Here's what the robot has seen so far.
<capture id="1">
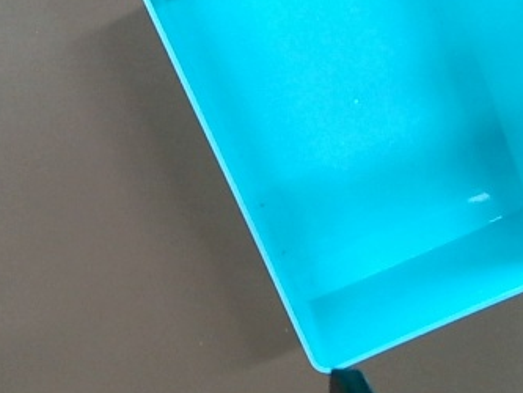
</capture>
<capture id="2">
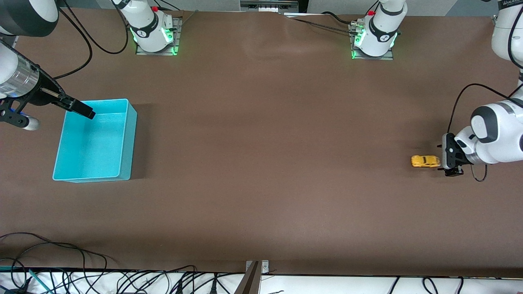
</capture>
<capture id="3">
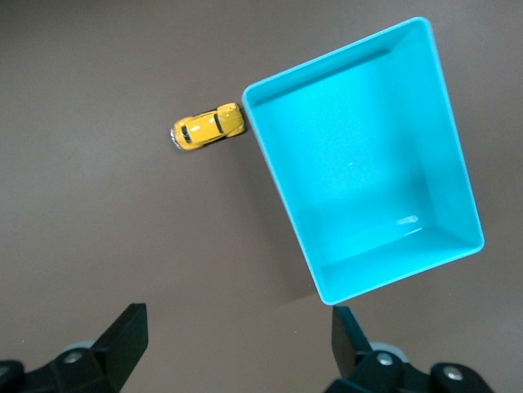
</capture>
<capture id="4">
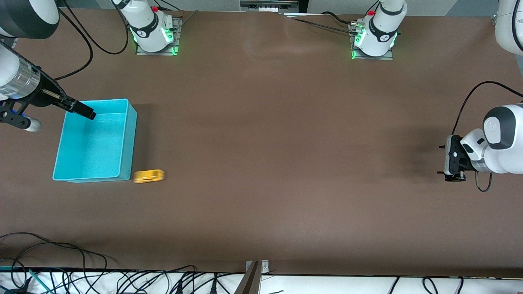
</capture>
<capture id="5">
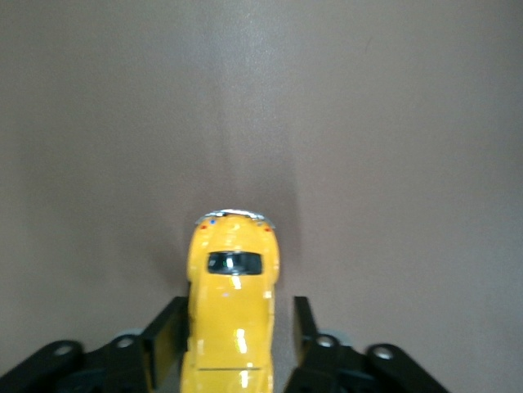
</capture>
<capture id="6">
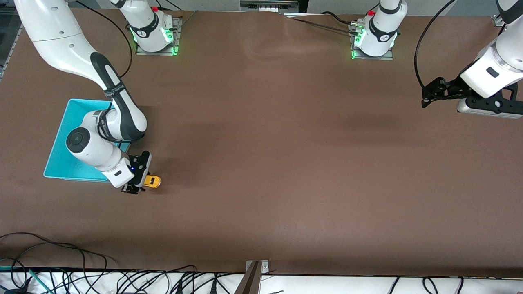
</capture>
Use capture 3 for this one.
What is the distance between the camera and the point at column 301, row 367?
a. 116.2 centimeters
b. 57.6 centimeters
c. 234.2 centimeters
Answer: b. 57.6 centimeters
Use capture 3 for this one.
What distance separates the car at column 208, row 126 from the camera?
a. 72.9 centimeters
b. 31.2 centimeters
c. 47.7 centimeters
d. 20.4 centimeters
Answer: c. 47.7 centimeters
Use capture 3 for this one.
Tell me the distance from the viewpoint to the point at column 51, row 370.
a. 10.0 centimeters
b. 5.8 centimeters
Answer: a. 10.0 centimeters
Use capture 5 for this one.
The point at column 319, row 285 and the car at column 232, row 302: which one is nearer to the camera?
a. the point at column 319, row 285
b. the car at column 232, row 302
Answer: b. the car at column 232, row 302
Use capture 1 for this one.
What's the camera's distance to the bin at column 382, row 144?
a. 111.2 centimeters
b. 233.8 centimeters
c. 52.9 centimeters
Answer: c. 52.9 centimeters
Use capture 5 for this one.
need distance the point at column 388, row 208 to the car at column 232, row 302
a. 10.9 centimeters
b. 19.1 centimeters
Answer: a. 10.9 centimeters
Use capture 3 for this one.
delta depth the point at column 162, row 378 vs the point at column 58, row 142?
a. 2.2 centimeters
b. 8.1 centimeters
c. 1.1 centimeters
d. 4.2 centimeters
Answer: b. 8.1 centimeters
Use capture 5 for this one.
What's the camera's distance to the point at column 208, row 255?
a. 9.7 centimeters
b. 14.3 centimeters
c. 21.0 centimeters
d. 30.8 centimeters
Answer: b. 14.3 centimeters
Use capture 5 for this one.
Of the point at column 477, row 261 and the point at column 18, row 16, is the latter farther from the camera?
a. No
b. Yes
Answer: a. No
